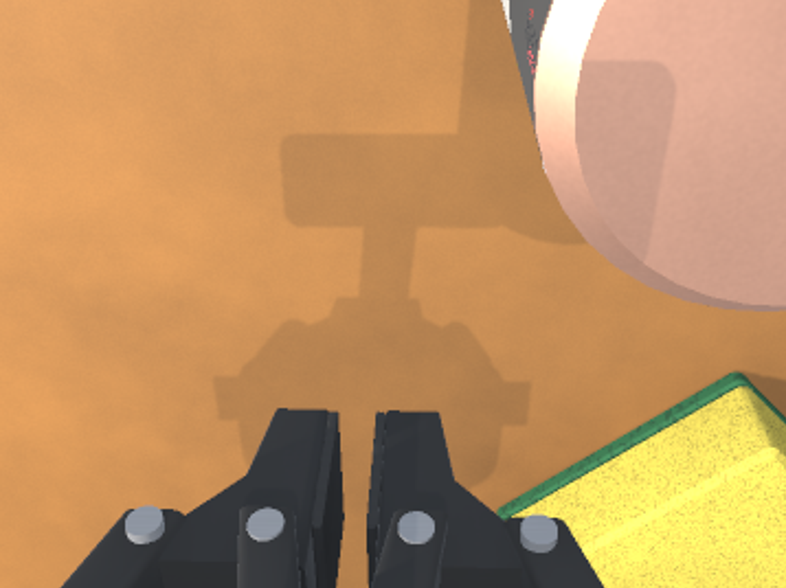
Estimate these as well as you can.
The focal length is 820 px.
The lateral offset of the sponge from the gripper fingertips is 98 millimetres to the right.
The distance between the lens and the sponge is 256 millimetres.
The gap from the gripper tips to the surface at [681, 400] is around 182 millimetres.
